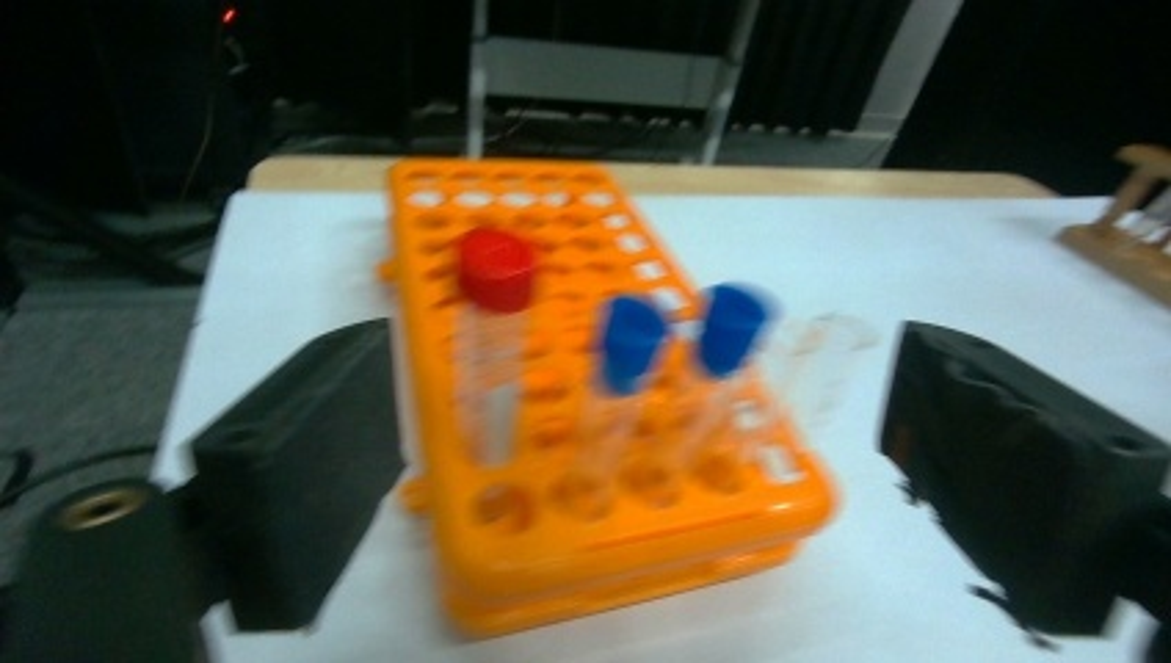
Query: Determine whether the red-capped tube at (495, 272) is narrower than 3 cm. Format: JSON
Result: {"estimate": true}
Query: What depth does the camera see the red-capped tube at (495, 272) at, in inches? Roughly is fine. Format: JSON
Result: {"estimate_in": 5}
